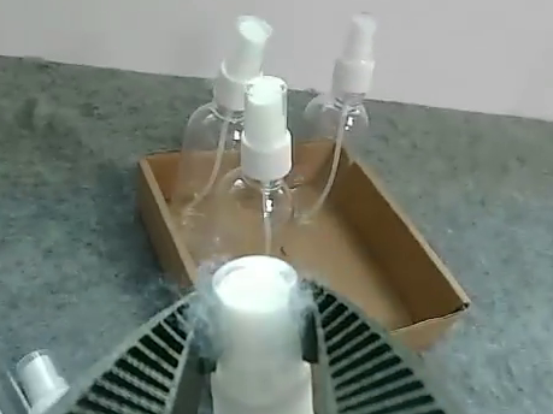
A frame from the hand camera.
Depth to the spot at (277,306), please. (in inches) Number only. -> 4.4
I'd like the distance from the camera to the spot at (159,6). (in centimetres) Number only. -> 49.4
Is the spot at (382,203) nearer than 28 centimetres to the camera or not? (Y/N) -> N.
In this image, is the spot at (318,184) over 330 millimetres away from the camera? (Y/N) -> Y.
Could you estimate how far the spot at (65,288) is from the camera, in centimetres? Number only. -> 33.8
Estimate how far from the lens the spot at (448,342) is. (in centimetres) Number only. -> 39.4
